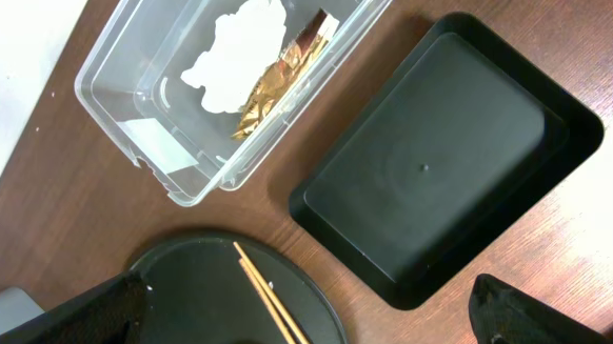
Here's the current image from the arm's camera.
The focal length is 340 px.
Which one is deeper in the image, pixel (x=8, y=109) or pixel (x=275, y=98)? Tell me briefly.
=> Pixel (x=8, y=109) is the more distant one.
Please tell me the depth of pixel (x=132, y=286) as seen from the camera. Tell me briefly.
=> Depth: 89 millimetres.
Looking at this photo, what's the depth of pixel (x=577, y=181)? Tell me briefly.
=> Approximately 353 millimetres.
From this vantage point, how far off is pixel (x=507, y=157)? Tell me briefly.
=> Somewhere near 363 millimetres.
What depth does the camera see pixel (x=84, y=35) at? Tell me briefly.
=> Around 462 millimetres.
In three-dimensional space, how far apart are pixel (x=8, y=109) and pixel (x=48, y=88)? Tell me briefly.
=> Roughly 58 millimetres in a straight line.
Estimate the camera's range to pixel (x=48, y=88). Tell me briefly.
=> It's 491 millimetres away.
